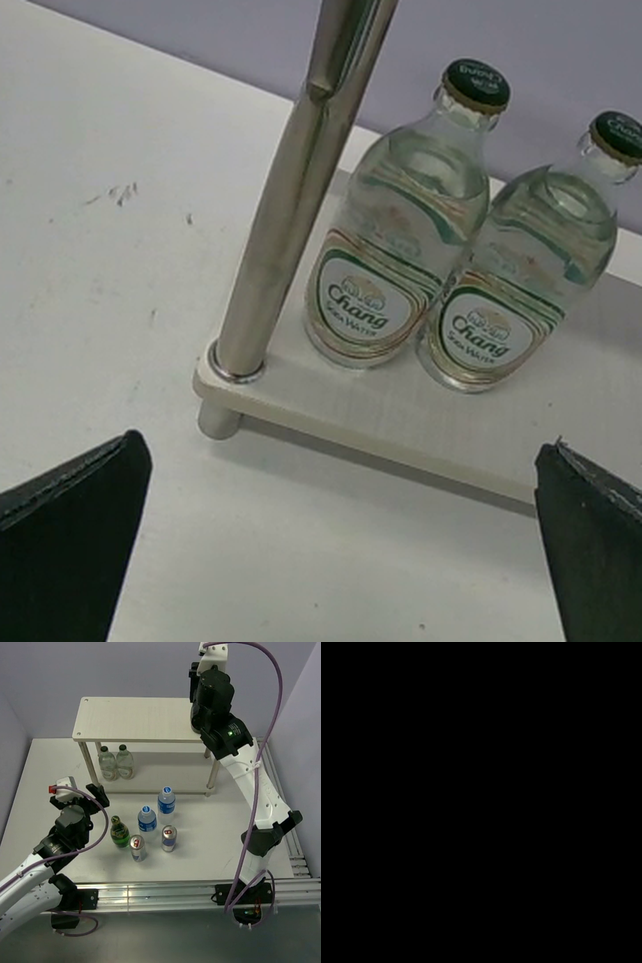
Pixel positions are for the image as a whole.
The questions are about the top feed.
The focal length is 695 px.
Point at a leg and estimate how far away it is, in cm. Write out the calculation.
Location: (317, 158)
Endpoints: (277, 147), (336, 169)
Apparent span = √((336 − 277)² + (169 − 147)²) = 63 px
True span ≈ 2.2 cm
Distance from the camera = focal length × true span / apparent span = 695 × 2.2 / 63 = 24.3 cm
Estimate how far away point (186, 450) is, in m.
0.40
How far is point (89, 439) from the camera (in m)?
0.38
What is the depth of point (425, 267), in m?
0.32
